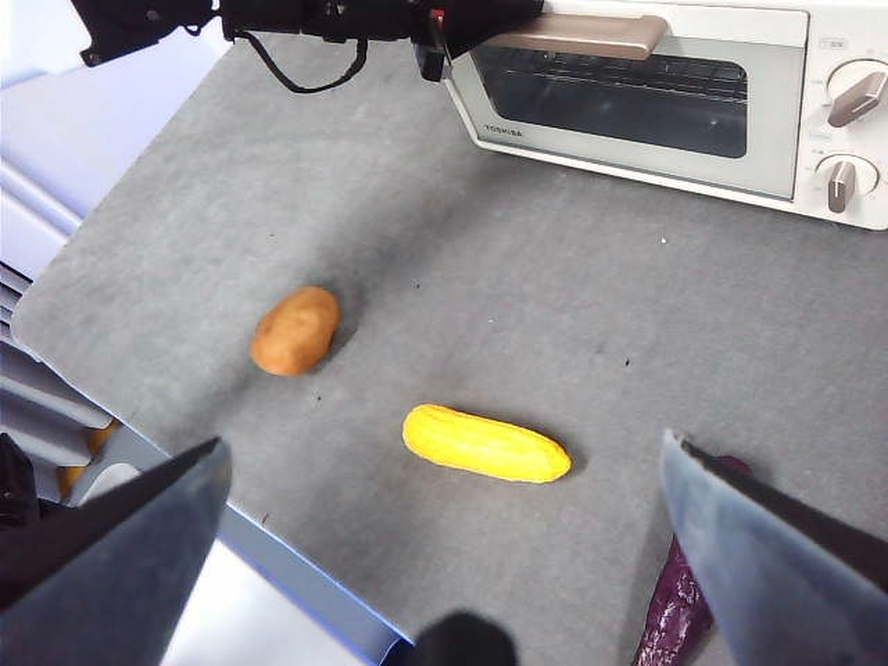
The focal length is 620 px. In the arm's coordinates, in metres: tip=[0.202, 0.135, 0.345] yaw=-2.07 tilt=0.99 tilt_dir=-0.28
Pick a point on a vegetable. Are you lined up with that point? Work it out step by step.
Vegetable: pixel (451, 437)
Spot straight below the gripper: (614, 651)
Error right in the picture ≈ -0.097 m
Error up in the picture ≈ 0.141 m
Picture right, in the arm's axes = (cos(yaw), sin(yaw)) = (cos(-2.07), sin(-2.07)) = (-0.479, -0.878)
Picture up, in the arm's axes = (-sin(yaw), cos(yaw)) = (0.878, -0.479)
Move = error right * picture right + error up * picture up = -0.097 * (-0.479, -0.878) + 0.141 * (0.878, -0.479) = (0.170, 0.018) m
Target = tip + move = (0.202, 0.135) + (0.170, 0.018) = (0.372, 0.153) m
Length of the move = sqrt(0.170^2 + 0.018^2) = 0.171 m
Lined up (within 0.02 m)? 0.171 >= 0.02, so no
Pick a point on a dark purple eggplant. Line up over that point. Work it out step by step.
Dark purple eggplant: pixel (680, 618)
Spot straight below the gripper: (614, 651)
Error right in the picture ≈ 0.043 m
Error up in the picture ≈ 0.013 m
Picture right, in the arm's axes = (cos(yaw), sin(yaw)) = (cos(-2.07), sin(-2.07)) = (-0.479, -0.878)
Picture up, in the arm's axes = (-sin(yaw), cos(yaw)) = (0.878, -0.479)
Move = error right * picture right + error up * picture up = 0.043 * (-0.479, -0.878) + 0.013 * (0.878, -0.479) = (-0.009, -0.044) m
Target = tip + move = (0.202, 0.135) + (-0.009, -0.044) = (0.193, 0.091) m
Length of the move = sqrt((-0.009)^2 + (-0.044)^2) = 0.045 m
Lined up before moving (within 0.02 m)? 0.045 >= 0.02, so no
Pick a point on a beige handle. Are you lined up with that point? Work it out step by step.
Beige handle: pixel (565, 33)
Spot straight below the gripper: (614, 651)
Error right in the picture ≈ 0.032 m, after correcting for the viewing angle (in raw pixels, the point is left of the landing spot)
Error up in the picture ≈ 0.334 m
Picture right, in the arm's axes = (cos(yaw), sin(yaw)) = (cos(-2.07), sin(-2.07)) = (-0.479, -0.878)
Picture up, in the arm's axes = (-sin(yaw), cos(yaw)) = (0.878, -0.479)
Move = error right * picture right + error up * picture up = 0.032 * (-0.479, -0.878) + 0.334 * (0.878, -0.479) = (0.278, -0.188) m
Target = tip + move = (0.202, 0.135) + (0.278, -0.188) = (0.480, -0.053) m
Length of the move = sqrt(0.278^2 + (-0.188)^2) = 0.336 m
Lined up (within 0.02 m)? 0.336 >= 0.02, so no
